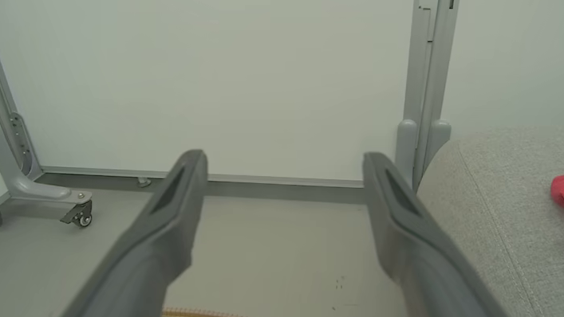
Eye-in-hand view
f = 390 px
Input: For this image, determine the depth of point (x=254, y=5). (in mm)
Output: 772 millimetres
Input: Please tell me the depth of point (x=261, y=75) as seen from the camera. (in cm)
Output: 84 centimetres
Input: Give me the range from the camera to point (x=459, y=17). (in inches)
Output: 29 inches
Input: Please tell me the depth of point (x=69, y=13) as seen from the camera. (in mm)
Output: 831 millimetres
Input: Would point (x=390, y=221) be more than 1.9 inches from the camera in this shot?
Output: yes
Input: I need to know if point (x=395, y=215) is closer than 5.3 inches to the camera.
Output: yes
